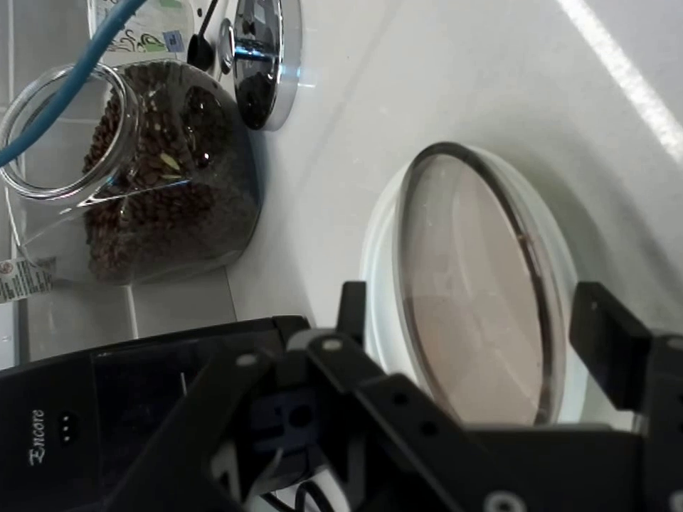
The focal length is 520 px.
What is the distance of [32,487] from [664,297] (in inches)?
12.62

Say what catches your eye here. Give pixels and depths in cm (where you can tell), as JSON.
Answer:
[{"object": "plate", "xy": [383, 269]}, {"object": "lid", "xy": [464, 249]}, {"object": "jar", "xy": [225, 217], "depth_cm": 49.1}]

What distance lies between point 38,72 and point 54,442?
0.59m

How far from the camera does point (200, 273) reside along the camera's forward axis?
1.980 ft

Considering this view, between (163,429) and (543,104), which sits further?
(543,104)

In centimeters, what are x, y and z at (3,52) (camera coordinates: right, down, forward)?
(-44.0, -26.7, 71.3)

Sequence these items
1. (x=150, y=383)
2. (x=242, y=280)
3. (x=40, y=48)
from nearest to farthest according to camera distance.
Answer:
(x=150, y=383) → (x=242, y=280) → (x=40, y=48)

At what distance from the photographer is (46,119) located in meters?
0.34

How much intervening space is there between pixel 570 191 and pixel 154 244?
0.39 m

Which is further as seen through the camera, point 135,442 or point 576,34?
point 135,442

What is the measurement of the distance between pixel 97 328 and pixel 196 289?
0.11 m

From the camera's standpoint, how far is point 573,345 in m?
0.16

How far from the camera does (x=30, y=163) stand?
63.4 centimetres

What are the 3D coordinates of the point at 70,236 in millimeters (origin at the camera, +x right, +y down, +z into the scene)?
(-237, -17, 474)

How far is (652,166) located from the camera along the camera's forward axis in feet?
0.52

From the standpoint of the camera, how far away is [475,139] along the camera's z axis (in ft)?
0.76

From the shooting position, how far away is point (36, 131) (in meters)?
0.35

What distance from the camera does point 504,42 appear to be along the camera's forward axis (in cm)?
21.1
